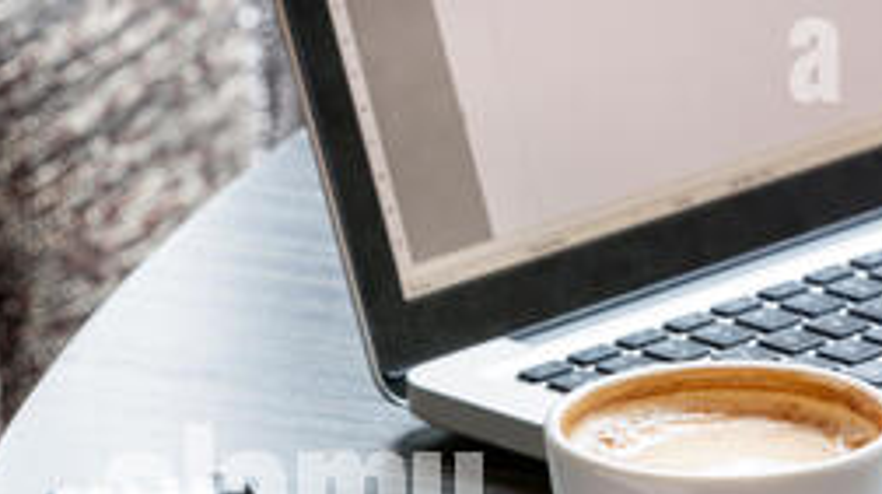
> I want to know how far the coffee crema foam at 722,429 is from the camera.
1.08 metres
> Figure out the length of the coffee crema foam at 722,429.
0.09 metres
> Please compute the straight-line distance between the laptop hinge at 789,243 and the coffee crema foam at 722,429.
0.27 metres
